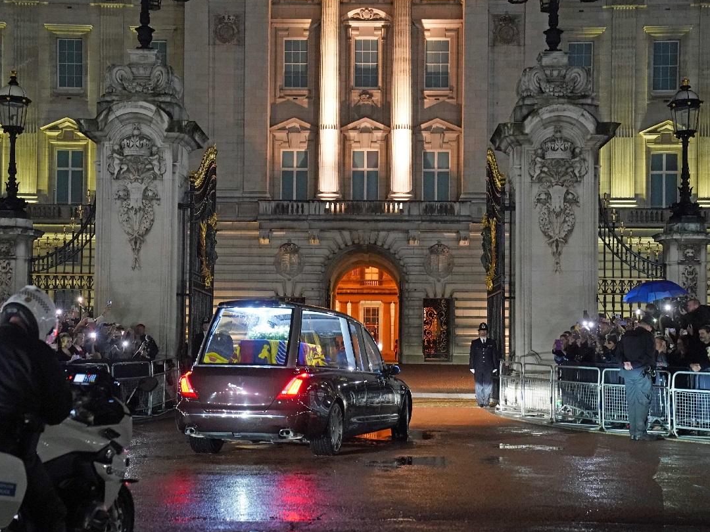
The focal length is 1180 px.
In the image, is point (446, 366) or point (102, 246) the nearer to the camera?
point (102, 246)

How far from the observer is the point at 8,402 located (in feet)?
19.2

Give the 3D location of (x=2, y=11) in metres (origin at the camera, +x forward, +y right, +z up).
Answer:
(51.26, -15.36, 11.10)

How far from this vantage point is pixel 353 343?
47.3 ft

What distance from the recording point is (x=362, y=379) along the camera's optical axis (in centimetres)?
1414

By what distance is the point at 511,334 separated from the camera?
64.2 feet

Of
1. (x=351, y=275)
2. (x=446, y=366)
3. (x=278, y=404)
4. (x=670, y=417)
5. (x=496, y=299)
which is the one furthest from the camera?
(x=351, y=275)

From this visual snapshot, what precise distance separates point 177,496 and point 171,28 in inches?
1733

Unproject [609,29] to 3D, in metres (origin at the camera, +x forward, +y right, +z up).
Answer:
(51.48, 11.14, 10.36)

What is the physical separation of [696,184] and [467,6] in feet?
40.6

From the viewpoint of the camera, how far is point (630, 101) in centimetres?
5086

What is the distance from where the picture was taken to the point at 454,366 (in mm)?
44443

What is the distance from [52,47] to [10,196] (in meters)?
31.2

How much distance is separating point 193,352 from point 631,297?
7771 millimetres

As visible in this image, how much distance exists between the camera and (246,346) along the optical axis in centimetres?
1319

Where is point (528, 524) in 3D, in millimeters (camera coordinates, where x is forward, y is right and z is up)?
(8580, 1262, -1885)

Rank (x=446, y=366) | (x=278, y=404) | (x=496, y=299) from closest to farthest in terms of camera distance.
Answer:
(x=278, y=404), (x=496, y=299), (x=446, y=366)

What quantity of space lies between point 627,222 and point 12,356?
44.9 metres

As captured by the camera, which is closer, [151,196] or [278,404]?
[278,404]

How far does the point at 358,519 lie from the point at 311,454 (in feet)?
15.3

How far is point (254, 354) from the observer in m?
13.1

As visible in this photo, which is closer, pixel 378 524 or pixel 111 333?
pixel 378 524

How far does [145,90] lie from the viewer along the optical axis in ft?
62.2
